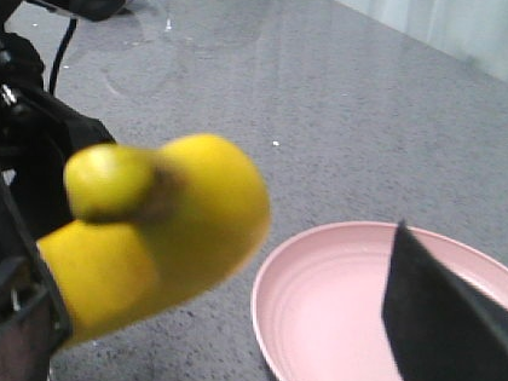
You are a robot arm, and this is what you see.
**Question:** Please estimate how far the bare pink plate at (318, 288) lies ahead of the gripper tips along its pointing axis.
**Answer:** Estimated 26.0 centimeters.

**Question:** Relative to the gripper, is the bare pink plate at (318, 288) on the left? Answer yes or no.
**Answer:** No.

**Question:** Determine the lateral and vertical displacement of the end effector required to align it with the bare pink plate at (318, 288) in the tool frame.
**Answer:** The gripper should go 7.8 centimeters to the right and 18.1 centimeters down.

